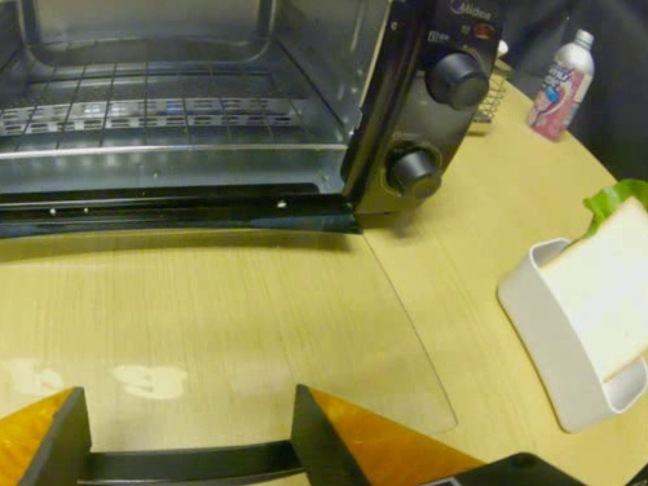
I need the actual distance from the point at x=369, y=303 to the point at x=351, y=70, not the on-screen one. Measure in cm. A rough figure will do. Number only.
16
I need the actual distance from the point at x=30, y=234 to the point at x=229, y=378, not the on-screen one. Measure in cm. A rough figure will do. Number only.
14
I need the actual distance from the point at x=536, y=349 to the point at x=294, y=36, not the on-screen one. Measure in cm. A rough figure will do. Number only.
31
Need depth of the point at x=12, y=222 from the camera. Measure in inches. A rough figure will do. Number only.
7
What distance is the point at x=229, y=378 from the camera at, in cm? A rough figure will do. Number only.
20
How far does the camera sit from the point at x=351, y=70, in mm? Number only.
231
